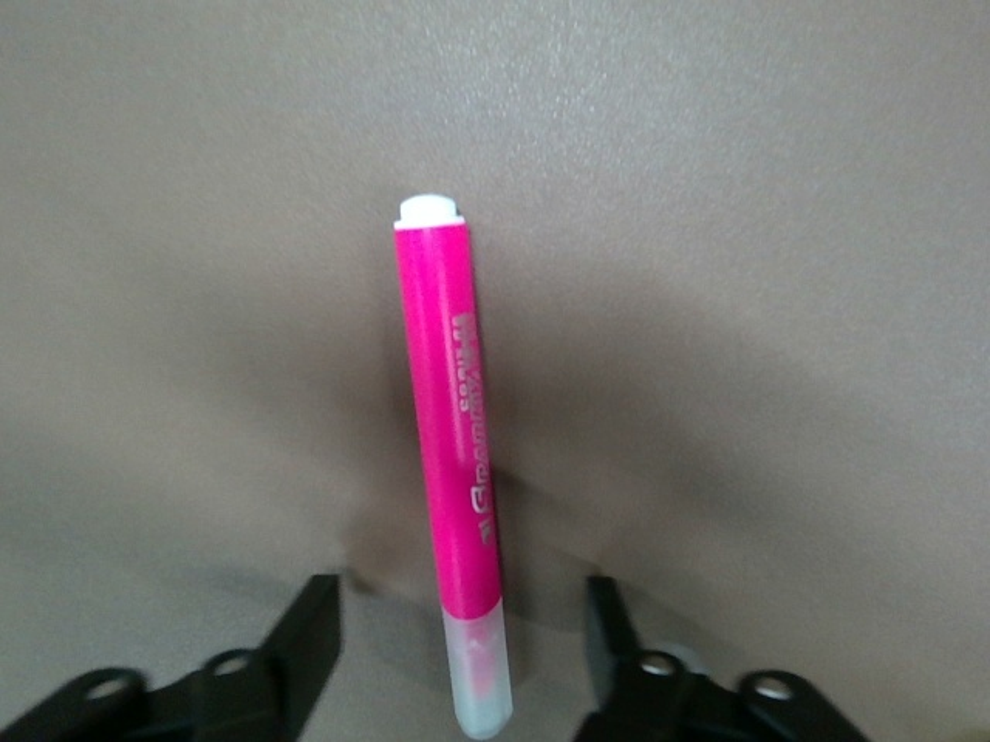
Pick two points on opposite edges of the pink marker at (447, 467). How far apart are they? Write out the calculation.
Actual span ≈ 1.4 cm
Endpoints: (424, 470), (489, 463)
Apparent span = sqrt((489 - 424)^2 + (470 - 463)^2) = 65 px
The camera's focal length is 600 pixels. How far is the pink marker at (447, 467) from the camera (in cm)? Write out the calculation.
Distance = focal length * actual span / apparent span = 600 * 1.4 / 65 = 12.9 cm
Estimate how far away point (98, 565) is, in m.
0.154
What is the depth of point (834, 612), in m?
0.145
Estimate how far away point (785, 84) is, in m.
0.116
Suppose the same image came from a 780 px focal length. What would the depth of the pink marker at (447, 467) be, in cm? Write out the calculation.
Distance = focal length * actual span / apparent span = 780 * 1.4 / 65 = 16.8 cm
